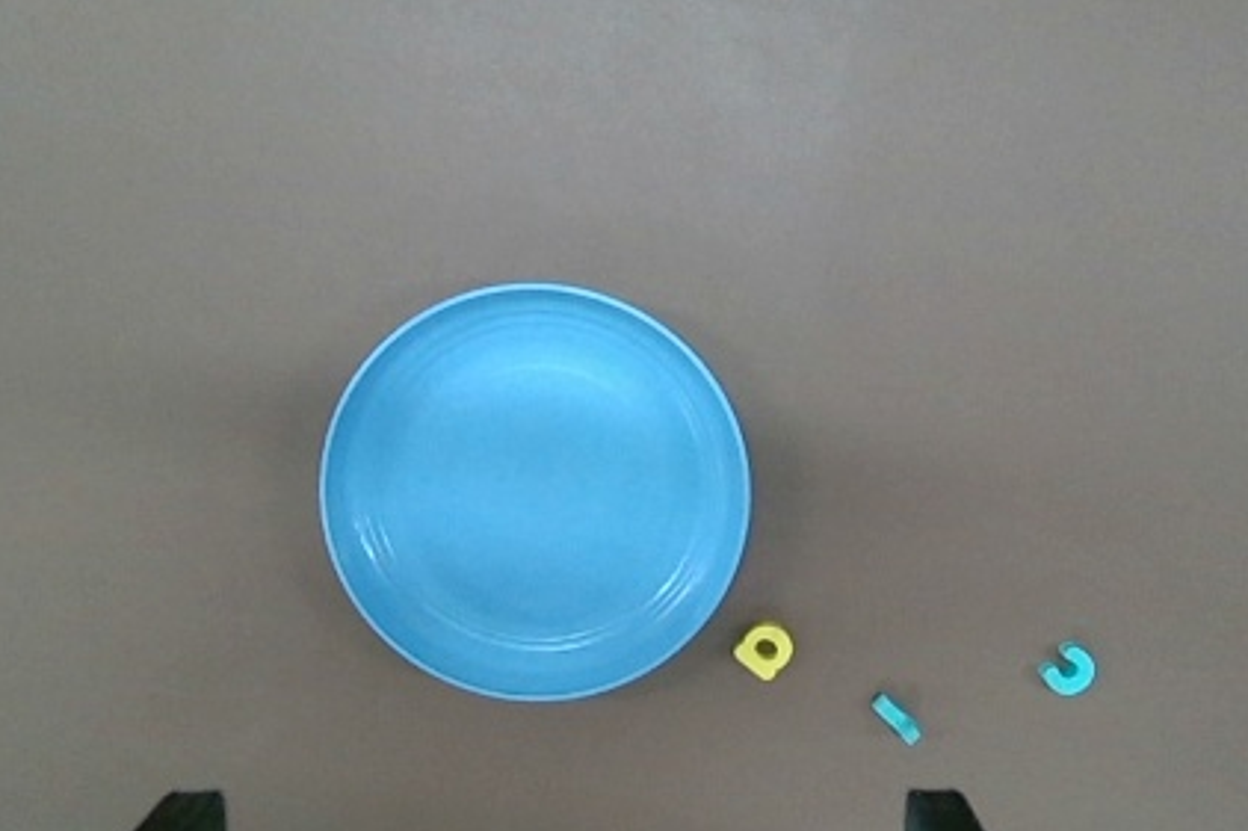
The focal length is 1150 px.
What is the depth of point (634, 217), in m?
0.534
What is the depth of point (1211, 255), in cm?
54.0
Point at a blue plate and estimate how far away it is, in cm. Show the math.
Location: (536, 474)
Endpoints: (320, 492), (749, 492)
Span in pixels = 749 - 320 = 429 px
True span ~ 19.7 cm
Depth = focal length * true span / span in pixels = 1150 * 19.7 / 429 = 52.8 cm
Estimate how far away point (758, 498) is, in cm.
55.5
